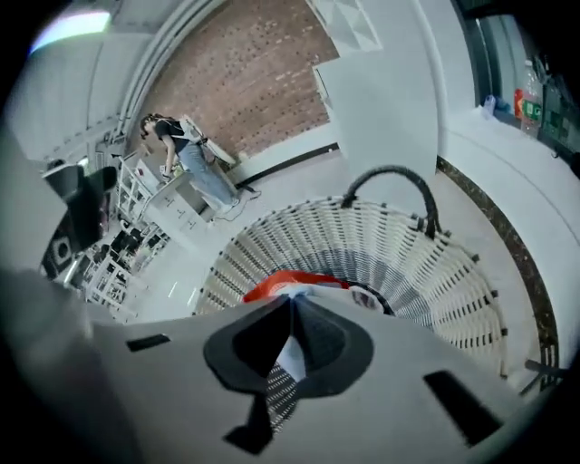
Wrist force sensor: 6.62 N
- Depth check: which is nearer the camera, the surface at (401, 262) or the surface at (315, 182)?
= surface at (401, 262)
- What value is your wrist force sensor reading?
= 6.62 N
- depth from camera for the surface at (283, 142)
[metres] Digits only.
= 1.697
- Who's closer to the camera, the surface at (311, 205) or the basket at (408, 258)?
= basket at (408, 258)
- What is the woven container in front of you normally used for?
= Holding or carrying items
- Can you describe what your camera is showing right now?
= A wide, tilted fisheye view shows a dark gripper over a pale woven basket with a reddish-orange item in it, while a person leans over a white cabinet near a brick wall in the background.
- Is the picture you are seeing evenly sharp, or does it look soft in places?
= It looks somewhat soft and blurry, especially towards the dark, rounded edges.
